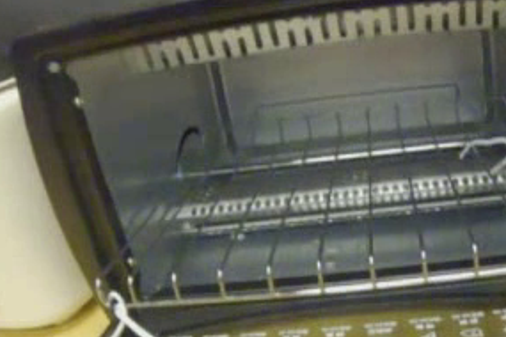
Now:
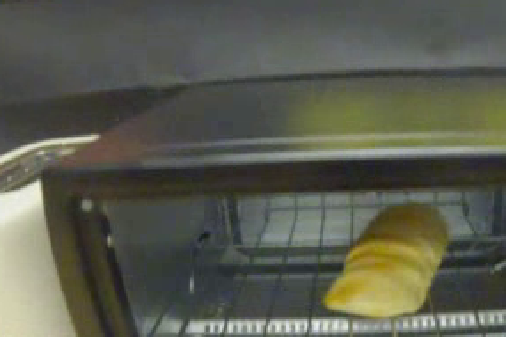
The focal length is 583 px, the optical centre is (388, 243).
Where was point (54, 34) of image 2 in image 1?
out of view
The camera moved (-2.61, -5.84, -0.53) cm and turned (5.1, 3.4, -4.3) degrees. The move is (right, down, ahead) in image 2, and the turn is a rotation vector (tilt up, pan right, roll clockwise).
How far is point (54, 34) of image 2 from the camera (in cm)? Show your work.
Same point in image 1: out of view, so can't triangulate
Depth ≈ 54.4 cm
